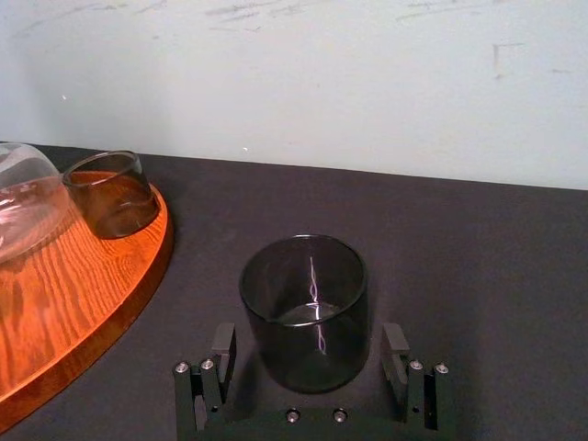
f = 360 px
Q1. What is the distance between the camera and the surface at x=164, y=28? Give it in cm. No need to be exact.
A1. 39

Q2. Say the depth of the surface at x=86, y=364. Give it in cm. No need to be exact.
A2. 22

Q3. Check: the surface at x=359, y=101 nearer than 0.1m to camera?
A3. No.

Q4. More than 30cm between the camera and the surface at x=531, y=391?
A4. No.

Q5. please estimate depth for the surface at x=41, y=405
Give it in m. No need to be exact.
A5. 0.21

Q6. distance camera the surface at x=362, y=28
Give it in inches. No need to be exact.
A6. 12

